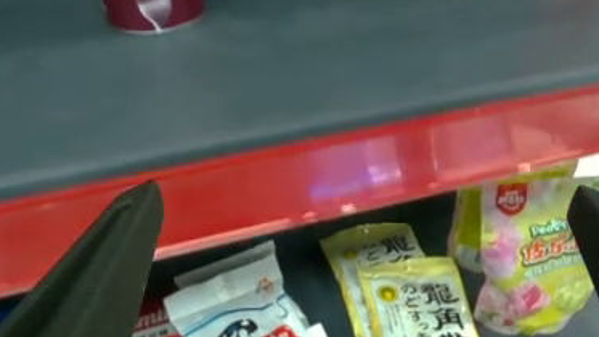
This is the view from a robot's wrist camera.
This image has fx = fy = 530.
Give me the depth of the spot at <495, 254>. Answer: 57.0 cm
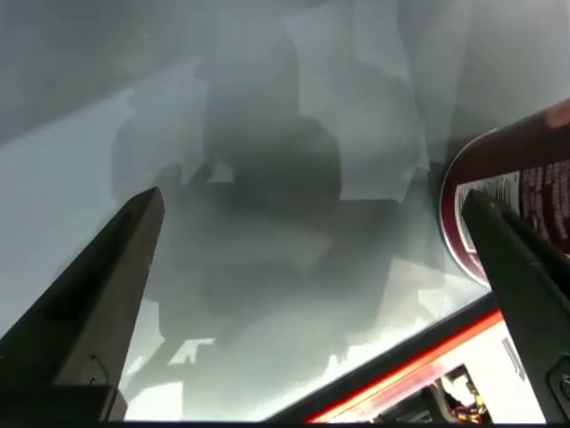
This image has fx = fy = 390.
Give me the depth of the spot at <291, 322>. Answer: 15.2 cm
